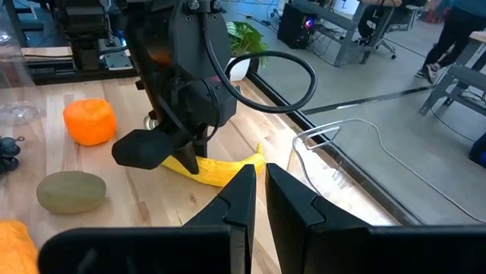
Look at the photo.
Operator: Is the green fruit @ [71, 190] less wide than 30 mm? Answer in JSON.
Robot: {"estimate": false}
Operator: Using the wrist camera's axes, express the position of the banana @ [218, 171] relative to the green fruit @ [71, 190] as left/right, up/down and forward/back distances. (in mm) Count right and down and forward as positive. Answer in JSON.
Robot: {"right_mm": 165, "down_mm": -12, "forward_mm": 74}
